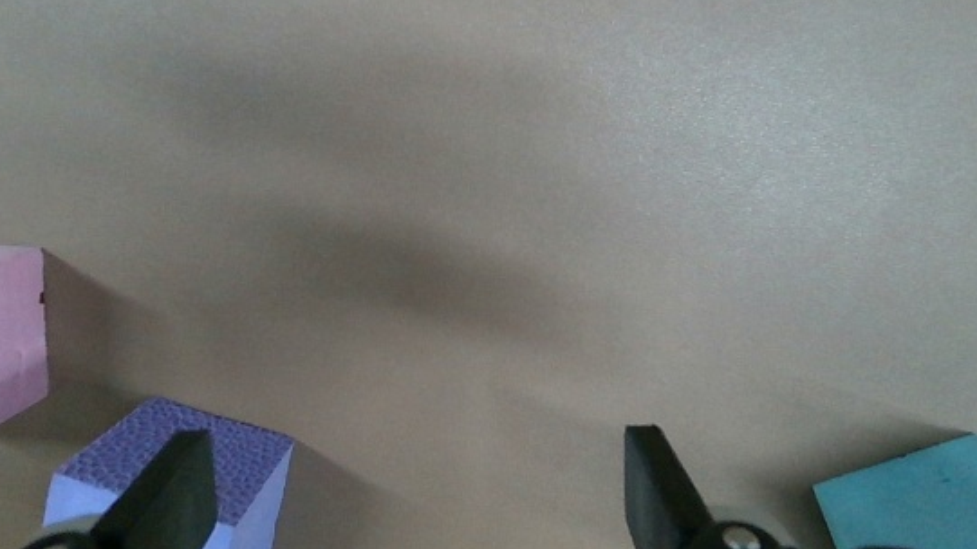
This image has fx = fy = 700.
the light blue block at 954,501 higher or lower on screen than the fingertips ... Lower
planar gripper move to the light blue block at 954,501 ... Right: 16.4 centimeters, down: 4.5 centimeters
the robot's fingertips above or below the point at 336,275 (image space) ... Below
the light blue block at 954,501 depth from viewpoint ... 21.6 centimeters
